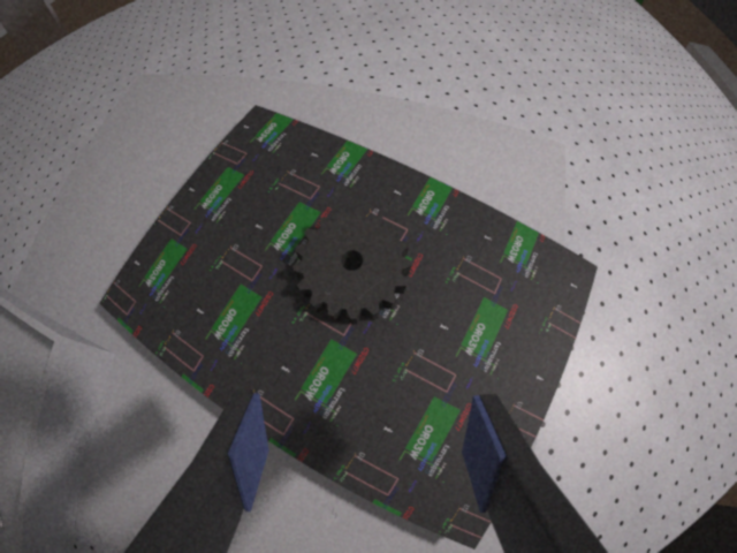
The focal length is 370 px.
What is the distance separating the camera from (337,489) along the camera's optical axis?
16.7cm

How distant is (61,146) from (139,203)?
0.495 feet

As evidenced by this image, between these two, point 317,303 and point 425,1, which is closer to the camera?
point 317,303

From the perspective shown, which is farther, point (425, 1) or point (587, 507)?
point (425, 1)

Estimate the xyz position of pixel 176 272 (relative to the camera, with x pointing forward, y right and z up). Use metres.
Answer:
(0.186, -0.105, 0.002)

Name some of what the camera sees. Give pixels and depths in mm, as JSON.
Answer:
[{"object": "gear", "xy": [362, 282], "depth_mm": 171}, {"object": "book", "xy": [369, 372], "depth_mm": 168}]

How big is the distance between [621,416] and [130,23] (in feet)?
2.051

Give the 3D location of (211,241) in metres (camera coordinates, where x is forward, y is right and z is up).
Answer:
(0.192, -0.086, 0.019)

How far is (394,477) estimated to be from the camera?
15.1 cm

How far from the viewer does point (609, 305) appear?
200mm

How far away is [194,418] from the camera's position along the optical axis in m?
0.179

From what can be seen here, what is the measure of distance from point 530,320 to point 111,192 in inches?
11.60

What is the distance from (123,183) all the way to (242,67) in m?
0.141

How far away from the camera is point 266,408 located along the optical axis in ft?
0.532

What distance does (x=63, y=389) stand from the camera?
14.8 cm

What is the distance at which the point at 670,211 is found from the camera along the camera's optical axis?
22.6cm

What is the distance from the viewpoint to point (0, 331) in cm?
19.0
